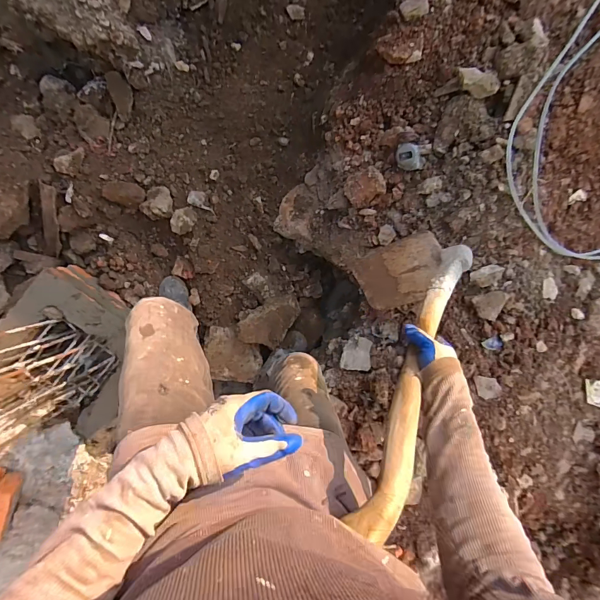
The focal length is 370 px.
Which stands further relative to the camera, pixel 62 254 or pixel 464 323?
pixel 62 254

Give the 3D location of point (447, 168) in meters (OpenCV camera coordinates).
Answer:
(0.362, -0.321, 0.899)

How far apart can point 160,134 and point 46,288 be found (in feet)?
1.803

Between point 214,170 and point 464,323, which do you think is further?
point 214,170

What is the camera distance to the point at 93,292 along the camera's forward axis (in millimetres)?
1078

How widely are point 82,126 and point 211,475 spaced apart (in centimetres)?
109.4

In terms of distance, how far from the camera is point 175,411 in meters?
0.533

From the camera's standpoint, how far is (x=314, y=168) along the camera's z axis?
1073 millimetres

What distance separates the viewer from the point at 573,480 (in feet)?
3.065

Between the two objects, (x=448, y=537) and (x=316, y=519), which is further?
(x=448, y=537)

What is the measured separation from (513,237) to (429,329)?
451 mm

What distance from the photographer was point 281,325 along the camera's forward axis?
1194mm

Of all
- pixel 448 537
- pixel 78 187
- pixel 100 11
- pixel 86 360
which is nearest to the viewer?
pixel 448 537

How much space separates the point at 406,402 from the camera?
50.8cm

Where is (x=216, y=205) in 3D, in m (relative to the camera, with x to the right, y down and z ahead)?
(-0.264, -0.298, 1.156)

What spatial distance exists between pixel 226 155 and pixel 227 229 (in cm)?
23.1

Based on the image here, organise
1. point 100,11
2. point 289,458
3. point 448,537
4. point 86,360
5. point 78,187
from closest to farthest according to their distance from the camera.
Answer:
1. point 448,537
2. point 289,458
3. point 100,11
4. point 78,187
5. point 86,360

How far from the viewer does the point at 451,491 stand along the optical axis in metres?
0.444

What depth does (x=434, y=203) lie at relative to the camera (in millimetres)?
914

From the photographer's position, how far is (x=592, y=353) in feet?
2.936

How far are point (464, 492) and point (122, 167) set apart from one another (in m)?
1.147

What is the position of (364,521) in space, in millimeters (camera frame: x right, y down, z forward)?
(70, 242, 401)

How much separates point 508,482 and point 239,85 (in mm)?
1308
